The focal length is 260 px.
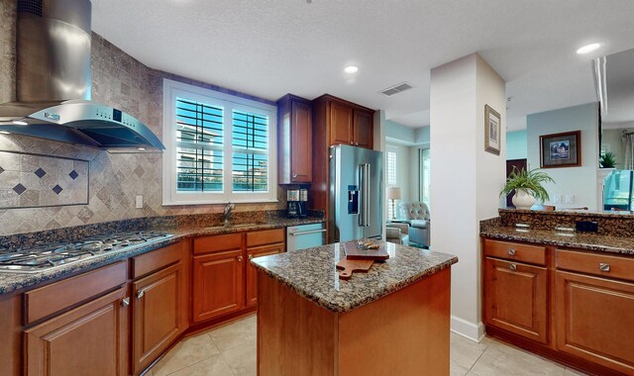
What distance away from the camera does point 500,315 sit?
2148mm

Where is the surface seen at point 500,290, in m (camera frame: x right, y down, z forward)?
(1.54, 0.86, 2.14)

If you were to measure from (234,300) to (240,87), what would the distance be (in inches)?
91.2

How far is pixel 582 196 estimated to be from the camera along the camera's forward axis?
364 cm

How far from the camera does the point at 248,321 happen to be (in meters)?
2.51

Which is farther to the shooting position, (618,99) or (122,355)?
(618,99)

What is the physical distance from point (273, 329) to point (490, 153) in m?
2.44

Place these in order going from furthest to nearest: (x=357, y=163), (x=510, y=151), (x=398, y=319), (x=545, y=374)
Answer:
1. (x=510, y=151)
2. (x=357, y=163)
3. (x=545, y=374)
4. (x=398, y=319)

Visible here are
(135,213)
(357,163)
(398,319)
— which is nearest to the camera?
(398,319)

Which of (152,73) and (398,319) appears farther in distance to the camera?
(152,73)

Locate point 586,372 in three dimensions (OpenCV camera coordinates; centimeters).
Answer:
(189, 129, 179)

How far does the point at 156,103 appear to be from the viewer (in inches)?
101

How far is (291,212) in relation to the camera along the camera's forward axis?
3.41 m

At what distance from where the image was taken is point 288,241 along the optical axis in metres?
2.83

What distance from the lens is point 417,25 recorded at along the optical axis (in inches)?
73.2

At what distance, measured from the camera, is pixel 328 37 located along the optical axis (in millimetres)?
2018

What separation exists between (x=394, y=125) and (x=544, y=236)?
394 centimetres

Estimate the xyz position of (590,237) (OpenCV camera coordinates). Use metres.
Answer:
(2.10, 0.38, 1.96)

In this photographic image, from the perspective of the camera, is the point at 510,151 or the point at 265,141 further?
the point at 510,151

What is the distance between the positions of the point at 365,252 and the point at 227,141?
7.59ft

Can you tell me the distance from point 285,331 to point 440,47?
2384 mm

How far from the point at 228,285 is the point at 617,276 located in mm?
2893

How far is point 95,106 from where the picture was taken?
53.6 inches
